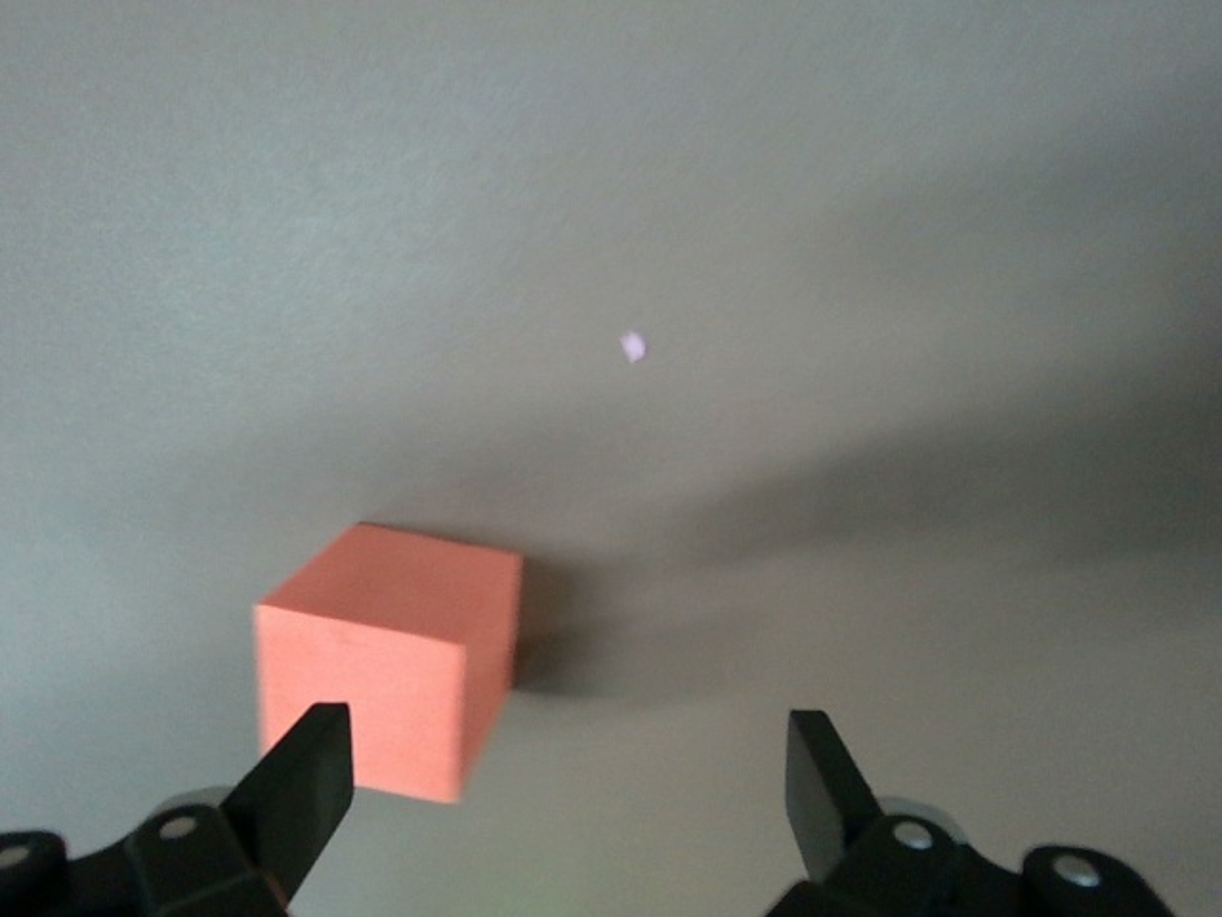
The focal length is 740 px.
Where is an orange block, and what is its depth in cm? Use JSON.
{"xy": [386, 660], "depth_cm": 21.3}
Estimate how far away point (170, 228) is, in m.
0.240
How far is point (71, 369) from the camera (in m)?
0.264
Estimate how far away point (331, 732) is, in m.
0.140
